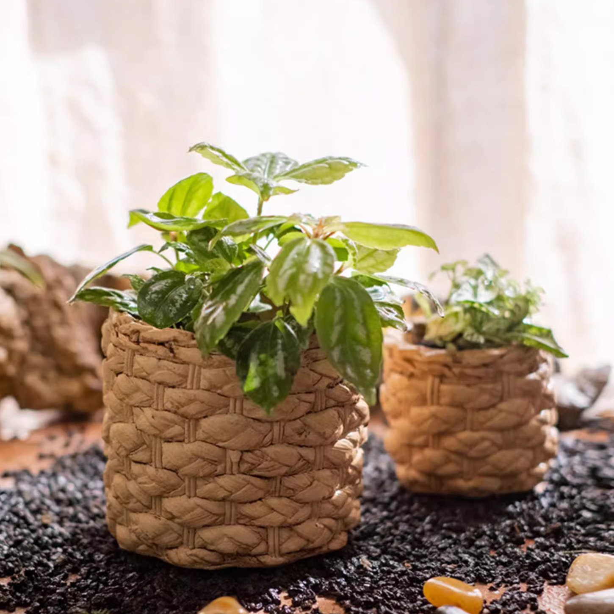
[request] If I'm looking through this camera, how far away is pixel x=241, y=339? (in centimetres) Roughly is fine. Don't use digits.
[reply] Fifty-six centimetres.
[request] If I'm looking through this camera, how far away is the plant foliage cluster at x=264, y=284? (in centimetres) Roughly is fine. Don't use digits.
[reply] Fifty-six centimetres.
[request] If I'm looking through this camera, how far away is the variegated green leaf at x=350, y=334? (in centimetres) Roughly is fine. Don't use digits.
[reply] Fifty-three centimetres.
